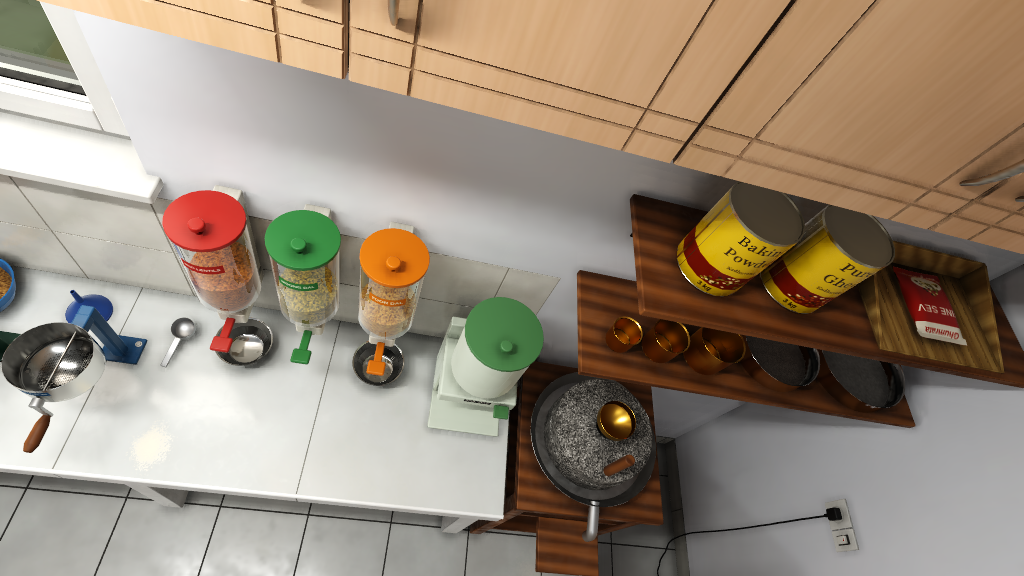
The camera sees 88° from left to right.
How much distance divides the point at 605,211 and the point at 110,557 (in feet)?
7.074

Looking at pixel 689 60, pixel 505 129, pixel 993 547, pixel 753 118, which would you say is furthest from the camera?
pixel 993 547

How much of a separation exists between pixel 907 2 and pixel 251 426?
5.478ft

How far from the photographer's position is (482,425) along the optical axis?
5.594ft

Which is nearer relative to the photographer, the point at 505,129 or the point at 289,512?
the point at 505,129

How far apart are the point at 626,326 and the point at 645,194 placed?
0.350 meters

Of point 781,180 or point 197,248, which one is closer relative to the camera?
point 781,180

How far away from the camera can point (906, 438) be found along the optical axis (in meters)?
1.515

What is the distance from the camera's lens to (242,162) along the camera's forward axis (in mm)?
1152

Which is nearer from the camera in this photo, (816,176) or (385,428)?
(816,176)

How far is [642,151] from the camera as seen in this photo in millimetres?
656

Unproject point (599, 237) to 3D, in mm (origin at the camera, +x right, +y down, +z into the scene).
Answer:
(217, -125, 1310)

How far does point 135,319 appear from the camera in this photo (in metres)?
1.593

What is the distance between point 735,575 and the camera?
2.079 m

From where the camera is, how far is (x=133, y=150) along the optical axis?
48.13 inches

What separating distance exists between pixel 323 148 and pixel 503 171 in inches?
14.93

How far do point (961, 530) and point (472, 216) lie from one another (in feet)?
4.789

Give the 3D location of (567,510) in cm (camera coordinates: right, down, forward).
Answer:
(17.4, 69.7, 165.4)

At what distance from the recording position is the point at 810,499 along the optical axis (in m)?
1.799

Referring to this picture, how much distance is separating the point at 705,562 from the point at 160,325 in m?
2.276

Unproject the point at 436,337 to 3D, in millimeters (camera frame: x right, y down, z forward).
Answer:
(-262, 172, 1829)

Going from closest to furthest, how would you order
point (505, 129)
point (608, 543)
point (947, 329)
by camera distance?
point (505, 129), point (947, 329), point (608, 543)

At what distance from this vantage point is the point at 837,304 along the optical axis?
1.162 metres
